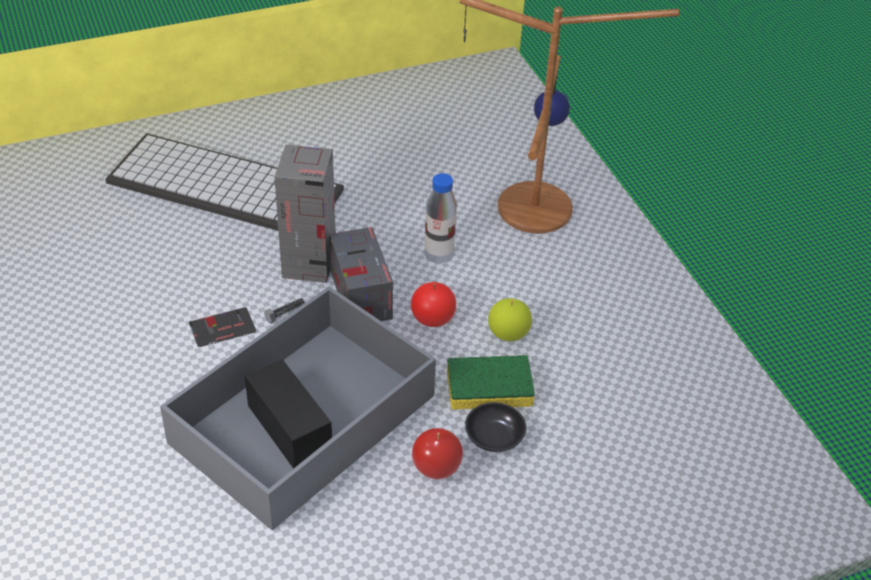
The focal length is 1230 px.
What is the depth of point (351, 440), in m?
1.556
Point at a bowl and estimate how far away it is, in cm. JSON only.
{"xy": [495, 427], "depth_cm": 163.6}
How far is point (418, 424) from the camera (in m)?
1.640
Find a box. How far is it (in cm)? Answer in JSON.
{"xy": [287, 411], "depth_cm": 156.5}
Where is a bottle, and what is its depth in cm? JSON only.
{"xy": [440, 220], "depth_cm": 180.8}
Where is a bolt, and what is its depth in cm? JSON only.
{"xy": [282, 310], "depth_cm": 176.6}
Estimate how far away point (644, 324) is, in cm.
178.8
